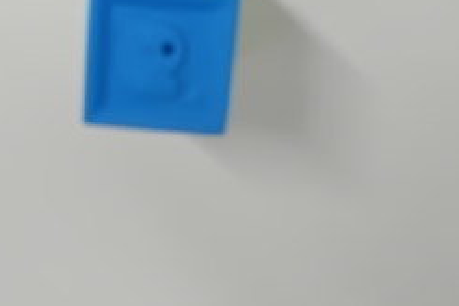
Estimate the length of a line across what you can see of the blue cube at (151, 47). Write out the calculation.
Physical size ≈ 5.2 cm
Opposite edges: (90, 42), (233, 56)
Apparent size = √((233 − 90)² + (56 − 42)²) = 144 px
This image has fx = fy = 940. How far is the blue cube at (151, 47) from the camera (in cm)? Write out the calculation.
Distance from the camera = focal length × physical size ÷ apparent size = 940 × 5.2 ÷ 144 = 33.9 cm
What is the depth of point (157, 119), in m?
0.347
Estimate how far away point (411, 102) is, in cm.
45.1
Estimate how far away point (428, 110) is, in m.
0.452
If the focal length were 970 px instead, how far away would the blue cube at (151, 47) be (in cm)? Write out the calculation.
Distance from the camera = focal length × physical size ÷ apparent size = 970 × 5.2 ÷ 144 = 35.0 cm
